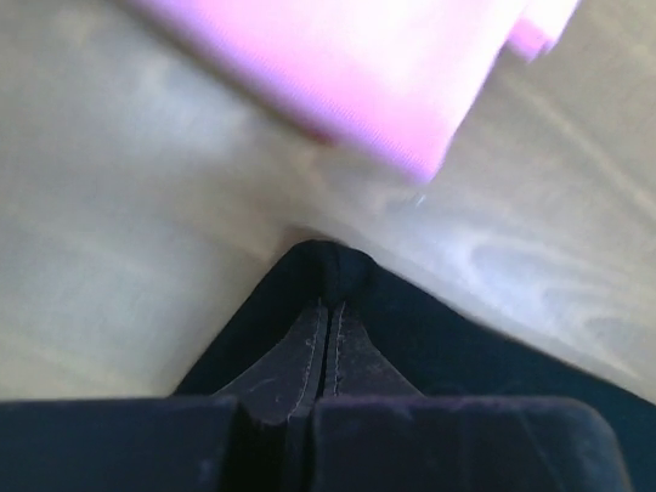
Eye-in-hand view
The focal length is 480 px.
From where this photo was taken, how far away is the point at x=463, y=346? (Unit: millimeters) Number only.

168

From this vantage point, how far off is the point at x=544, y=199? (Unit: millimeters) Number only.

166

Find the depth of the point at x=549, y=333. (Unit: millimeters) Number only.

174

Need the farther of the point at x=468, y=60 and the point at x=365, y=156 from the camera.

point at x=365, y=156

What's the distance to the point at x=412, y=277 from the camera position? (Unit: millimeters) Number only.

162

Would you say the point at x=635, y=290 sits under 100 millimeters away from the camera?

No.

